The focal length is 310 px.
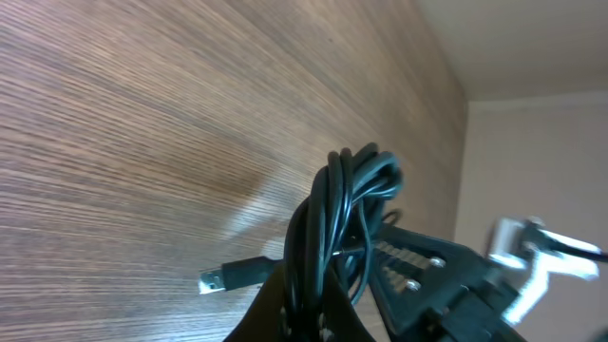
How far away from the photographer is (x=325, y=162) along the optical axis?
1.109 feet

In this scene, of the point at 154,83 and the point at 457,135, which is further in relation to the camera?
the point at 457,135

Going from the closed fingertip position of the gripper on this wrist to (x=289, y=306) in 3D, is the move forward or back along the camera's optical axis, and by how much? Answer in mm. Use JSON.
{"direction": "back", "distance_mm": 18}

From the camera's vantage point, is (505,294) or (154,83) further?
(154,83)

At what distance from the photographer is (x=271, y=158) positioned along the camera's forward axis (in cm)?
28.0

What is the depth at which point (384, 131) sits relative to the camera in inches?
17.34

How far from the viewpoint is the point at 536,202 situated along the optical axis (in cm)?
65.7

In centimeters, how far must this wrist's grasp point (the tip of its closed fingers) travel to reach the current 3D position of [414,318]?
11.1

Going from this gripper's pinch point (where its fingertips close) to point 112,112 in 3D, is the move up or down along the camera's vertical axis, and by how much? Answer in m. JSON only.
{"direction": "up", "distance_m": 0.069}

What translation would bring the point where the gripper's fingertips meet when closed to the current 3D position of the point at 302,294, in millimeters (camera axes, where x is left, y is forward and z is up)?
(0, -16, 2)

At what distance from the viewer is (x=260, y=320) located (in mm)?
61

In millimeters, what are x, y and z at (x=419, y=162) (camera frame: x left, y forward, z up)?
(-203, 544, 16)

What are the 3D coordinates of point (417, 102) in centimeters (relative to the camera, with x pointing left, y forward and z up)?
(-19.2, 52.4, 11.9)

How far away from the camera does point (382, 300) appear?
0.18 metres

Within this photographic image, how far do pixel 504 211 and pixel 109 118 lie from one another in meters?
0.77

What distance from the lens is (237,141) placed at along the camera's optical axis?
0.825 feet

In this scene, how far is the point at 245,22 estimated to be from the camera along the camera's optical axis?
251 millimetres

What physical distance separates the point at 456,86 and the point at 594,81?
0.25 metres

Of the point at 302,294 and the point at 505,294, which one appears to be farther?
the point at 505,294

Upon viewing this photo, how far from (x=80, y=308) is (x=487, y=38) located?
680mm

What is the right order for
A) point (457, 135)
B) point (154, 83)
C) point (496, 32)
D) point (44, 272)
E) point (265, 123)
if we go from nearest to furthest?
1. point (44, 272)
2. point (154, 83)
3. point (265, 123)
4. point (496, 32)
5. point (457, 135)

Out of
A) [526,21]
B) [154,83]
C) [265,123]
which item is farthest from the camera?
[526,21]

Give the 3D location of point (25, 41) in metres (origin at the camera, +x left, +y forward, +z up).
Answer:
(0.139, 0.152, 0.065)

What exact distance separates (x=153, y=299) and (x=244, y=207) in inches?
3.67

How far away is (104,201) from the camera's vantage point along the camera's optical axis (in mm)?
181

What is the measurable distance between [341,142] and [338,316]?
30.6cm

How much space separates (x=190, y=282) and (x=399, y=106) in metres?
0.38
